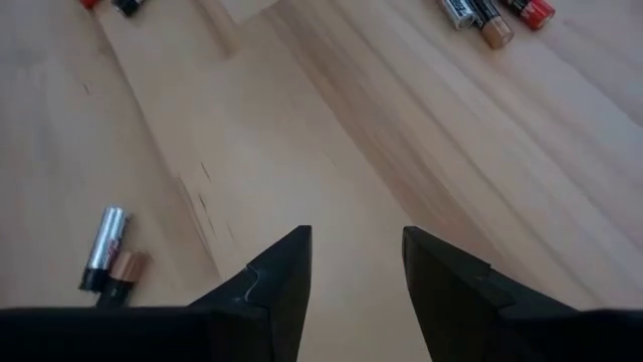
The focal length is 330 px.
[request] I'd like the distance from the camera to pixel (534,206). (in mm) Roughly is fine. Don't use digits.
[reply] one hundred eighty-two millimetres
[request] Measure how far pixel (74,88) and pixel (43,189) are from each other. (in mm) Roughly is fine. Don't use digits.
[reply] eighty-two millimetres
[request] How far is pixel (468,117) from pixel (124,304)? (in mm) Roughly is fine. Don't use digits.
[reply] two hundred thirty-four millimetres
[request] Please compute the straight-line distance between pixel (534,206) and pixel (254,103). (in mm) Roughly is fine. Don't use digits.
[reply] one hundred eighty-five millimetres
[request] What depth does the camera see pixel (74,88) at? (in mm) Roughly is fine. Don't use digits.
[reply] two hundred forty-nine millimetres
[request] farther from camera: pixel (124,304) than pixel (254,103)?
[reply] no
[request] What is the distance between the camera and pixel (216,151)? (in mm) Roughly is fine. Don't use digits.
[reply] two hundred seventeen millimetres
